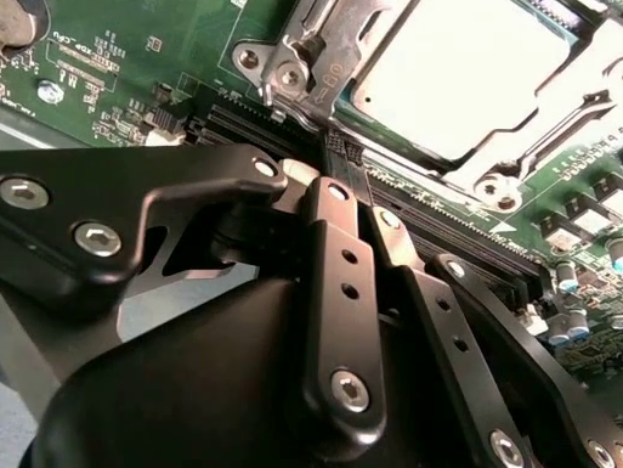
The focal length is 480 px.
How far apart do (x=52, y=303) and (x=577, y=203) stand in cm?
15.3

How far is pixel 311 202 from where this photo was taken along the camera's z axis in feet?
0.39

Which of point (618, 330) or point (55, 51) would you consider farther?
point (618, 330)

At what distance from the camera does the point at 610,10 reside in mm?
112

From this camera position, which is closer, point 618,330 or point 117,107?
point 117,107

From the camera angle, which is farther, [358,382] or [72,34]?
[72,34]

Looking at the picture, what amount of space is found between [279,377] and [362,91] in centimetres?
8.6

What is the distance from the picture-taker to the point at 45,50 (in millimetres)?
145

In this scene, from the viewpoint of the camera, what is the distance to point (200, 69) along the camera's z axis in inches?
5.62

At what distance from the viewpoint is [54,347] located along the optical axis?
68mm

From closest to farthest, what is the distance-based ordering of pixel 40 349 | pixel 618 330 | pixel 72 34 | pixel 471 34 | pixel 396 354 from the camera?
pixel 40 349
pixel 396 354
pixel 471 34
pixel 72 34
pixel 618 330

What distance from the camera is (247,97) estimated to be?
148 mm

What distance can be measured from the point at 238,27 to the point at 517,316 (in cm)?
14.3

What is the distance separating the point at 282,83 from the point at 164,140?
0.125 ft

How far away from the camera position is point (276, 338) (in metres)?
0.08

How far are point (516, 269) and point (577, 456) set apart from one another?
0.338 ft

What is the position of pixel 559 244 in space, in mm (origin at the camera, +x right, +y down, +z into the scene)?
(84, 4, 165)

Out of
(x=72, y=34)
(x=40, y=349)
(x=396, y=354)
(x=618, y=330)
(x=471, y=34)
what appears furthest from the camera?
(x=618, y=330)

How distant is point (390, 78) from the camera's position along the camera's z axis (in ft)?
0.42

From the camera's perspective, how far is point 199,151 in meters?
0.11

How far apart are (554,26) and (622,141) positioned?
0.05 m

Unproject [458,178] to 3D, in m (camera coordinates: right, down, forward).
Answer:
(0.045, -0.017, 0.151)

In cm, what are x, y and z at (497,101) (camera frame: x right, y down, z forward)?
(4.9, -3.5, 12.9)
